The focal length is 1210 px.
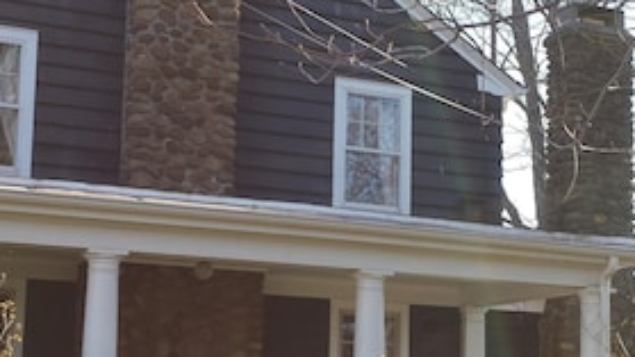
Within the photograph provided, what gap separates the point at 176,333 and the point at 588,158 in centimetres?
483

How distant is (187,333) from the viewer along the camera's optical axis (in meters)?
10.6

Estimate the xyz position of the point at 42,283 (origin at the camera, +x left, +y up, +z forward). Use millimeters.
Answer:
(2468, -943, 10952)

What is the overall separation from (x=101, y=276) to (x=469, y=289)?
14.2ft

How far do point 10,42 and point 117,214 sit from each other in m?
3.14

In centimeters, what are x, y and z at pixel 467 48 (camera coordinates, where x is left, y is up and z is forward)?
(-159, 137, 1289)

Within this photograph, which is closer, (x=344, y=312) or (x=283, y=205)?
(x=283, y=205)

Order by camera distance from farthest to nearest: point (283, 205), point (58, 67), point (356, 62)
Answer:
point (58, 67) → point (283, 205) → point (356, 62)

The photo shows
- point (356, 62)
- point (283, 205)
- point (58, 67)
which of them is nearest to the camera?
point (356, 62)

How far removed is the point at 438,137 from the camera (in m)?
12.6

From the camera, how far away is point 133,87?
36.2 feet

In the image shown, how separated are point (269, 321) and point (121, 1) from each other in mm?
3356

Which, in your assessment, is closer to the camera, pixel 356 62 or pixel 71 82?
pixel 356 62

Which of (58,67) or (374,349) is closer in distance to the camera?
(374,349)

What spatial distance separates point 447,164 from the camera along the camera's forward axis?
1260 cm

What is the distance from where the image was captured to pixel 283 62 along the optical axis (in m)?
12.1

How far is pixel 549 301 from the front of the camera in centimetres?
1240

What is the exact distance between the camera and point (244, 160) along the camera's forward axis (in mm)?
11771

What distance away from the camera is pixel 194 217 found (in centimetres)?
901

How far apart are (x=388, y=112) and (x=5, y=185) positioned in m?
5.07

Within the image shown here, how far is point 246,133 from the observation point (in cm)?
1184

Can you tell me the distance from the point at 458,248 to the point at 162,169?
9.09 ft

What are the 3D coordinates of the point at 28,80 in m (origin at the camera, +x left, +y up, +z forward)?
(2.61, 0.88, 11.13)
